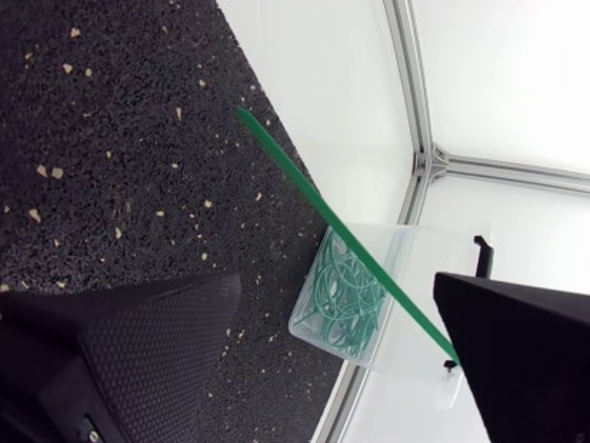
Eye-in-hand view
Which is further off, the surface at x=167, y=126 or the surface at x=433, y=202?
the surface at x=433, y=202

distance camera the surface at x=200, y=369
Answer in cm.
8.1 cm

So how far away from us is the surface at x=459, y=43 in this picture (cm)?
46.5 cm

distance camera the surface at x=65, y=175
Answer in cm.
12.6 cm

